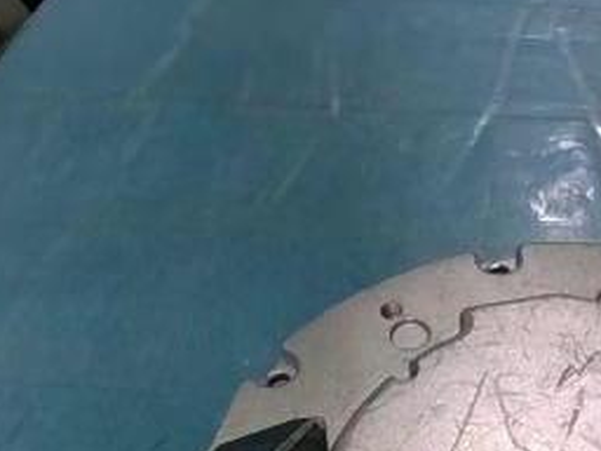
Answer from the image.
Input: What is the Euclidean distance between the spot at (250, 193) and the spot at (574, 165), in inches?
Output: The distance is about 2.7in.
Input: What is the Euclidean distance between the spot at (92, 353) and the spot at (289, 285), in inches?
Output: The distance is about 1.5in.
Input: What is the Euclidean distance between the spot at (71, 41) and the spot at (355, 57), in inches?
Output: The distance is about 3.0in.
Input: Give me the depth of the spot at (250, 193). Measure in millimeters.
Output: The camera is 202mm from the spot at (250, 193).
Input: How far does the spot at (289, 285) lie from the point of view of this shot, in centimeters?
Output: About 18.0cm from the camera.
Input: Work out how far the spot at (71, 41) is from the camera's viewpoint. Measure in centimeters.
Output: That's 25.8cm.
